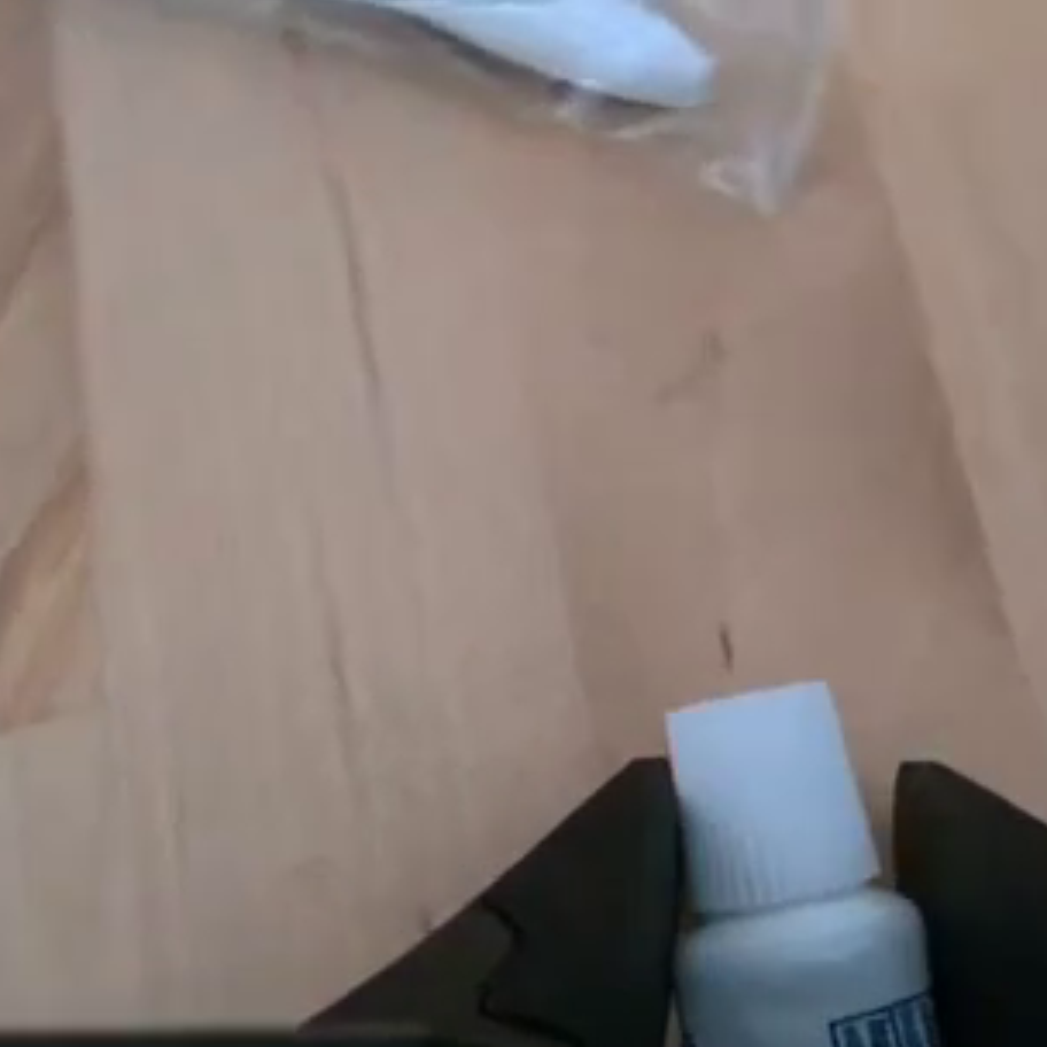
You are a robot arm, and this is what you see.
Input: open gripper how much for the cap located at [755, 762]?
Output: 1.4 cm
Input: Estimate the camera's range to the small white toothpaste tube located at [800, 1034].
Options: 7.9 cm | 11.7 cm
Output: 7.9 cm
